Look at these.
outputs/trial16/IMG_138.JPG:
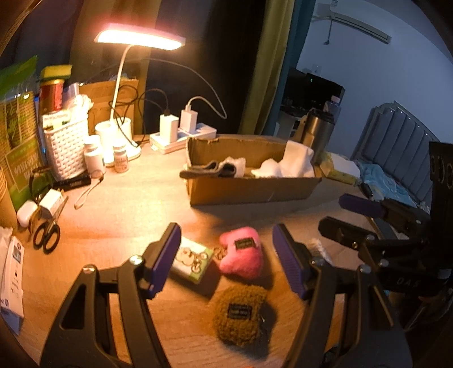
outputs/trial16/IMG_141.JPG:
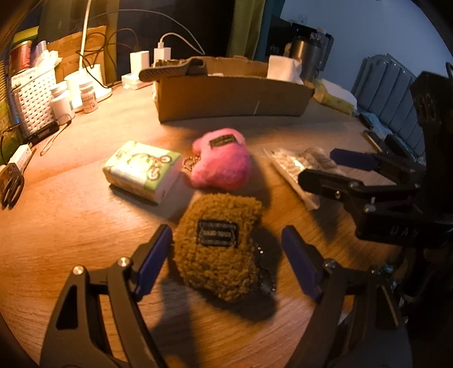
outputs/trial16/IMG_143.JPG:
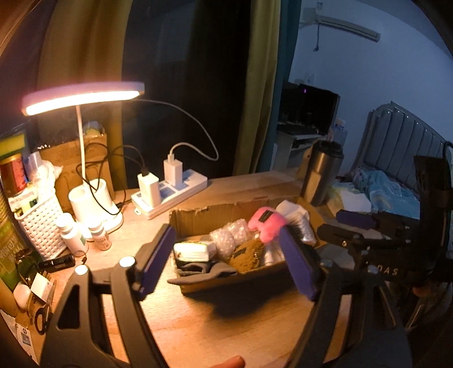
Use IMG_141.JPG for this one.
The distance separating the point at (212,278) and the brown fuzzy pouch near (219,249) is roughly 17 millimeters.
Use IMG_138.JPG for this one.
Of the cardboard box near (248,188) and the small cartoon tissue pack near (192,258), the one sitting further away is the cardboard box.
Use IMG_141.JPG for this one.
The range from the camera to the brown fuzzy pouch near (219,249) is 93 millimeters.
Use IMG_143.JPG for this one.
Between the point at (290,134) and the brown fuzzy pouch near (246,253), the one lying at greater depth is the point at (290,134).
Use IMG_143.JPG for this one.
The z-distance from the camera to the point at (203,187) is 447 millimeters.
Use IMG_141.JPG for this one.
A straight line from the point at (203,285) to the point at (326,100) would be 481 millimeters long.
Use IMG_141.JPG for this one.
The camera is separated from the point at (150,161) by 135 millimeters.
